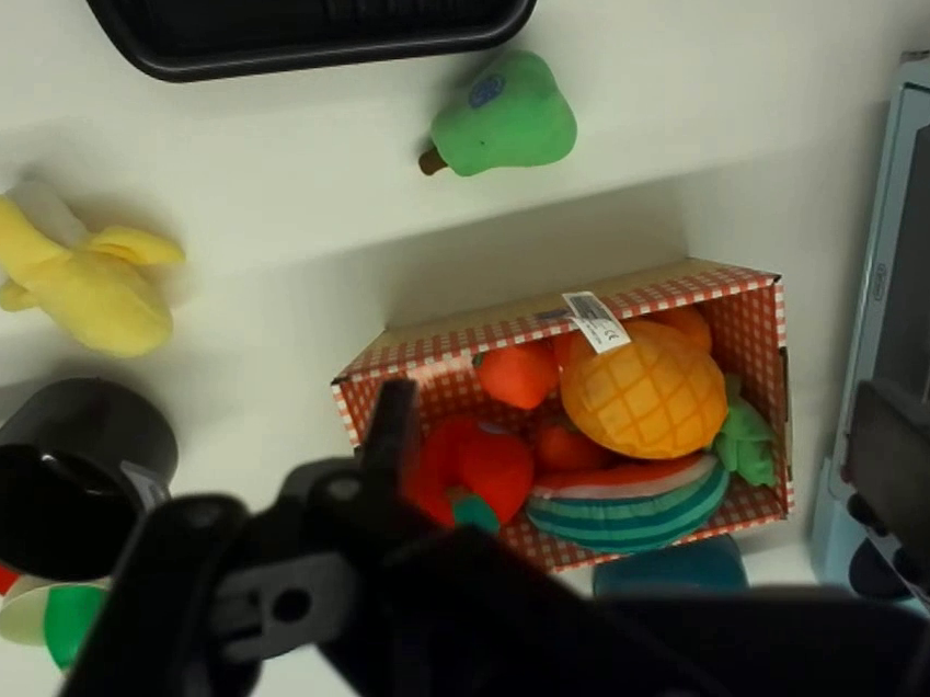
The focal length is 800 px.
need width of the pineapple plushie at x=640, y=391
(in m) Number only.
0.095
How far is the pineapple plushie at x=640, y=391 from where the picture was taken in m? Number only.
0.446
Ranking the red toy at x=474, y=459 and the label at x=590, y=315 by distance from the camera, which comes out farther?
red toy
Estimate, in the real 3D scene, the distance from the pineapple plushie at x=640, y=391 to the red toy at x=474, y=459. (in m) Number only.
0.132
